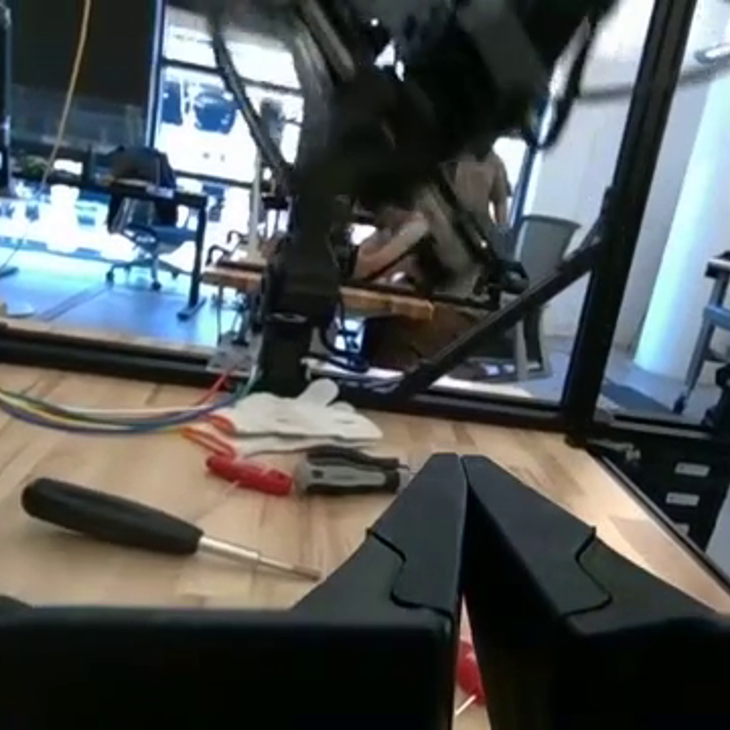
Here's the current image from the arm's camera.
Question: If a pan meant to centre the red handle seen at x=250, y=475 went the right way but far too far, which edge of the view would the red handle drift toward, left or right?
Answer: right

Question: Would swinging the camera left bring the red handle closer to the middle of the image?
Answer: yes

